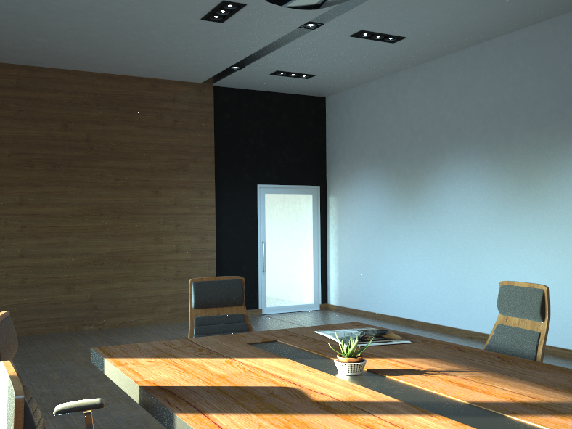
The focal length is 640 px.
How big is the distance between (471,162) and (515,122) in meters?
0.82

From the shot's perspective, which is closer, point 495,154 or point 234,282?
point 234,282

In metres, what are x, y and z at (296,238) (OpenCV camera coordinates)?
(0.18, 0.41, 11.02)

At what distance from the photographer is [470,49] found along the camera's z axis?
325 inches

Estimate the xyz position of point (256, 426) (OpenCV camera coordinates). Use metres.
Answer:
(-0.10, 0.70, 2.10)

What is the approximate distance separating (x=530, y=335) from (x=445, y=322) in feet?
17.0

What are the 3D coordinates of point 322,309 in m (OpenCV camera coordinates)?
(0.64, 1.66, 11.17)

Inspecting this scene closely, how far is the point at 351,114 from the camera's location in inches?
418

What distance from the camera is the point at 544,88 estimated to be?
7224 mm

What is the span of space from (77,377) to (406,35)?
5.32m

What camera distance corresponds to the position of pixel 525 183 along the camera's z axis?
24.4 ft

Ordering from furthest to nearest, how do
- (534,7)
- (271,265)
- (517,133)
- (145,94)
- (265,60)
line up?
(271,265), (145,94), (265,60), (517,133), (534,7)

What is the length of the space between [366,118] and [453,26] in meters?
2.97

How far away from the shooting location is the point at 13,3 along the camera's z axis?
21.5ft

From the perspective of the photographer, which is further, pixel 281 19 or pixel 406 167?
pixel 406 167

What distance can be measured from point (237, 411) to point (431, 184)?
7.05m

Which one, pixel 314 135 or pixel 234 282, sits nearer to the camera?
pixel 234 282

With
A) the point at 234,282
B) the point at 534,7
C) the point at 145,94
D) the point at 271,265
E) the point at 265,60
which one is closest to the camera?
the point at 234,282

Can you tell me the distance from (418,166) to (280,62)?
2.41 metres

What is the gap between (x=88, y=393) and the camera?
5635 millimetres

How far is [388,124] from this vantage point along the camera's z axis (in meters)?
9.74

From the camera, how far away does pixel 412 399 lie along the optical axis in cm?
241

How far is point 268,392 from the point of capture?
8.32 ft
